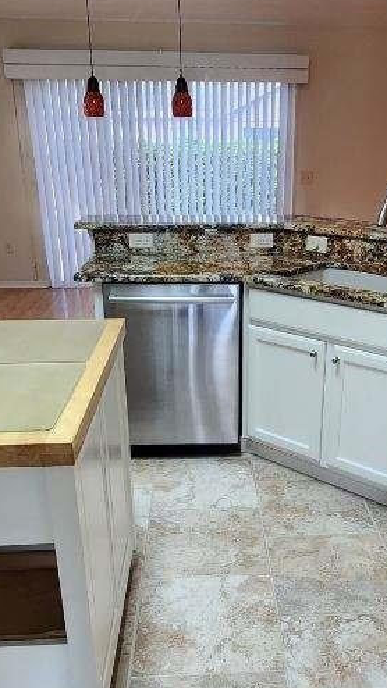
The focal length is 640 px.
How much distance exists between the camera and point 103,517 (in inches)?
62.0

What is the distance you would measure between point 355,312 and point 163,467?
1130mm

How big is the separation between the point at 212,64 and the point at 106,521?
5656mm

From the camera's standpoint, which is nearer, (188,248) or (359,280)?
(359,280)

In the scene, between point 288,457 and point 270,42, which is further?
point 270,42

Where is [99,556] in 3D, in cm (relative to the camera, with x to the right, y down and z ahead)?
(-22, 51, 149)

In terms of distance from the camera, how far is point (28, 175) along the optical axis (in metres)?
6.74

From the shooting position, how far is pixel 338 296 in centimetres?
237

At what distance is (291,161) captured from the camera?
663 cm

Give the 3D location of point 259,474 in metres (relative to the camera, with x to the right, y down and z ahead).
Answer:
(0.30, 0.59, 2.75)

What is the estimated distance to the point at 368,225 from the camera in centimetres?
320

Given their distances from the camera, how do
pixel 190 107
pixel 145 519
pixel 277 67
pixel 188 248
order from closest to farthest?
1. pixel 145 519
2. pixel 188 248
3. pixel 190 107
4. pixel 277 67

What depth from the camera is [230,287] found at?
107 inches

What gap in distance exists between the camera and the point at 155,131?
21.6 ft

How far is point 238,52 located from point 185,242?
3684mm

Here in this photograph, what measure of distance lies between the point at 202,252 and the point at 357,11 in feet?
13.2

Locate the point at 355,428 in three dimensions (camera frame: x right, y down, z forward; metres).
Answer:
(0.65, 0.34, 2.45)

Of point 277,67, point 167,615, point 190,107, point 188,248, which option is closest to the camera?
point 167,615

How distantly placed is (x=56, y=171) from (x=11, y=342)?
5349 millimetres

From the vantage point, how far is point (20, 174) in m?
6.74

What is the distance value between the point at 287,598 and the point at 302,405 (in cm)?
90

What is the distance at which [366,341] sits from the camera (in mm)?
2335
